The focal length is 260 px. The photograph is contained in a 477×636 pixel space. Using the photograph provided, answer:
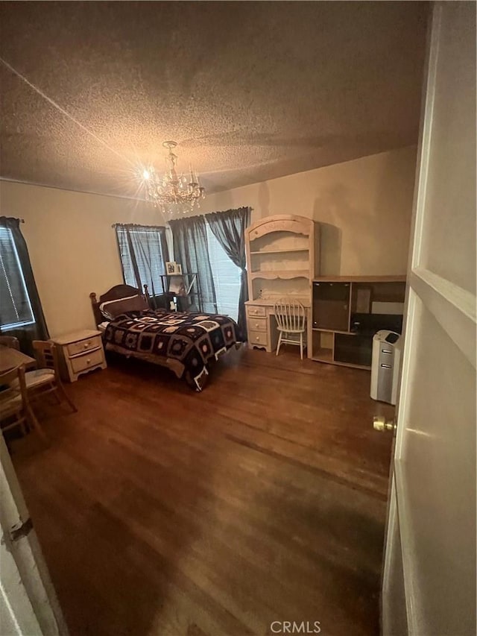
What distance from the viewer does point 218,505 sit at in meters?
1.60

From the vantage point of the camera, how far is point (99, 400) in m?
2.89

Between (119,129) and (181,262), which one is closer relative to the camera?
(119,129)

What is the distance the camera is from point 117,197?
13.5 feet

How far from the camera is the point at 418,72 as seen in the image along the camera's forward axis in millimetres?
1552

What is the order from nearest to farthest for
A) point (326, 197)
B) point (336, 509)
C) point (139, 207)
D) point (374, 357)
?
point (336, 509)
point (374, 357)
point (326, 197)
point (139, 207)

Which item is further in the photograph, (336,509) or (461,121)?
(336,509)

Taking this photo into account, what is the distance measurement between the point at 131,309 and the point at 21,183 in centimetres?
202

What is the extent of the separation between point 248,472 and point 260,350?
2.25 m

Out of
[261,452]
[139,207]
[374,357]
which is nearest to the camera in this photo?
[261,452]

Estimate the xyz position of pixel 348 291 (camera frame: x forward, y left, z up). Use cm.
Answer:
(312, -132, 31)

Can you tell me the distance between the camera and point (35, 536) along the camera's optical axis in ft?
1.94

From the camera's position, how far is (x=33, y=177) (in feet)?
9.98

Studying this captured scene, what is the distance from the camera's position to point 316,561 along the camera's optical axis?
4.23 ft

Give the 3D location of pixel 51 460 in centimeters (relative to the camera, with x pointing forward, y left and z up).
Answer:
(204, 147, -112)

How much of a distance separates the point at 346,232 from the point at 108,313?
3585mm

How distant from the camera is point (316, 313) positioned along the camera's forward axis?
3.40m

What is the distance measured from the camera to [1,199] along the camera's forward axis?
300cm

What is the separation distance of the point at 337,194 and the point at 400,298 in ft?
5.02

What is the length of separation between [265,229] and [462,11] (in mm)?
3277

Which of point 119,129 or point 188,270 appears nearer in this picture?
point 119,129

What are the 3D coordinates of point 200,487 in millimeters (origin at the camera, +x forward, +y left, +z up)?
(1729, 252, -1131)

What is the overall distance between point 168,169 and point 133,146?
2.31ft
